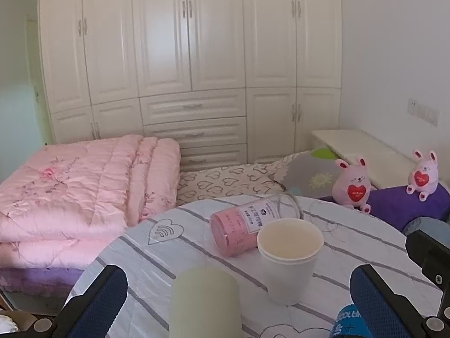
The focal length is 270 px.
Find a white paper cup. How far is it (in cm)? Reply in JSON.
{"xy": [290, 244], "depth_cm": 27.8}
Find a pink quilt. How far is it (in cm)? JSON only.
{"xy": [73, 198], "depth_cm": 86.3}
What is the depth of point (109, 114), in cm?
179.4
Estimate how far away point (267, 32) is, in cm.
169.5
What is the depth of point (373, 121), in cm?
158.9
